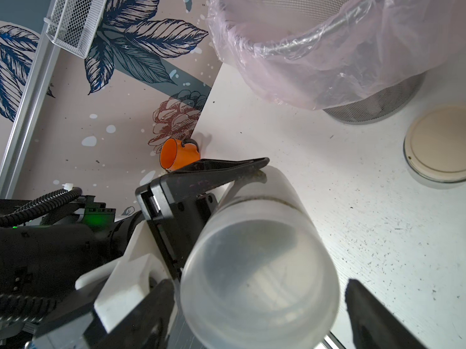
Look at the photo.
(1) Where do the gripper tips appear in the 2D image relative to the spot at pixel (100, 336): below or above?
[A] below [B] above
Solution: [B]
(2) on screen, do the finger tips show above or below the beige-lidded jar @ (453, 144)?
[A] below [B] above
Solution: [A]
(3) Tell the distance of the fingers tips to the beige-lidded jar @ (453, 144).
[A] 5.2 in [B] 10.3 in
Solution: [B]
